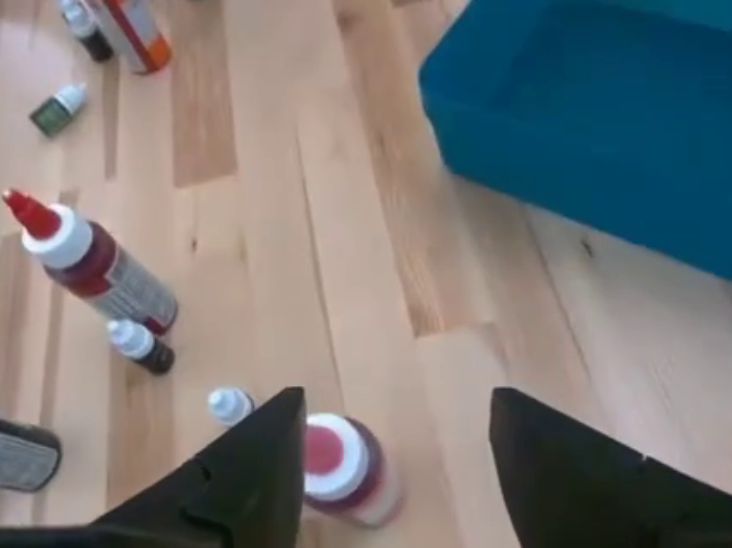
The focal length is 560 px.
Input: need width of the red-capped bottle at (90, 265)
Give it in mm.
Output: 32 mm
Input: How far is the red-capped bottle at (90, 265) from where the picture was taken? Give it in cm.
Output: 26.4 cm
